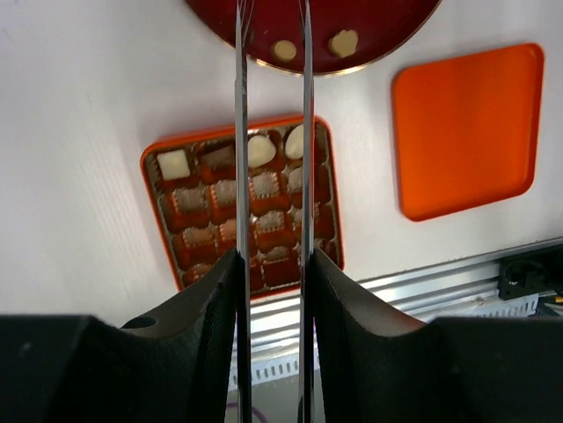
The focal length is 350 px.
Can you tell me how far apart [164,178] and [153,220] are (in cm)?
6.3

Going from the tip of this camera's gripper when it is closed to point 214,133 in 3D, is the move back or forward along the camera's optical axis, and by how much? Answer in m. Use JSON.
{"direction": "forward", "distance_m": 0.169}

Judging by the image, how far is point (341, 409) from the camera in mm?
78

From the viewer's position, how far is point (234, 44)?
326mm

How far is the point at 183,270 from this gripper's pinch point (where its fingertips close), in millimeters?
239

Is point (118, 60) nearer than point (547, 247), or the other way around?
point (118, 60)

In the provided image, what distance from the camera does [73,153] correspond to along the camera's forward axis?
0.351 meters

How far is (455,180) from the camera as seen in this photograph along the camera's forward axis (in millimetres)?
438

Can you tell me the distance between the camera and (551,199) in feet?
1.561

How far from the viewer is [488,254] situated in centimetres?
48.8

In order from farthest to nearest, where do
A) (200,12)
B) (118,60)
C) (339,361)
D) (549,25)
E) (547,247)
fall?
1. (547,247)
2. (549,25)
3. (118,60)
4. (200,12)
5. (339,361)

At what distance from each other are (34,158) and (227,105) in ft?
0.663

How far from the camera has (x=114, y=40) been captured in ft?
1.066

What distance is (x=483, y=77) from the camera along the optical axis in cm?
39.9

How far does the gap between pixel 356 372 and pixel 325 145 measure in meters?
0.307

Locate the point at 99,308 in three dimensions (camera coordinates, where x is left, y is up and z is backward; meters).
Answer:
(0.220, -0.115, -0.413)

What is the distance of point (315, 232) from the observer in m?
0.393

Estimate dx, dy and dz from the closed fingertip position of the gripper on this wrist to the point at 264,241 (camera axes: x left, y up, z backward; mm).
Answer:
(17, -12, -235)

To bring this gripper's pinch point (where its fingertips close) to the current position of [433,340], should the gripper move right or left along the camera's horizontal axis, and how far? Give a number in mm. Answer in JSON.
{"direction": "right", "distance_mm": 19}

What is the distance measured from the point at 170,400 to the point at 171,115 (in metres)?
0.341

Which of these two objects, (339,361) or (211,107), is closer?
(339,361)

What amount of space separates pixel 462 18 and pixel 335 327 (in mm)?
424

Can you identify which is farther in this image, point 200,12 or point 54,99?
point 54,99

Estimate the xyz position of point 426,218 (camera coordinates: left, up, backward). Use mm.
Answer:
(-185, -7, -443)

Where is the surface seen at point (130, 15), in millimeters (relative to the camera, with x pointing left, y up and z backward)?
(142, 185, -320)

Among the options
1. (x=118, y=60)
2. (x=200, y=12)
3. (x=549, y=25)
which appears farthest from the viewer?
(x=549, y=25)

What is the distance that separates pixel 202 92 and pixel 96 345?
35.3cm
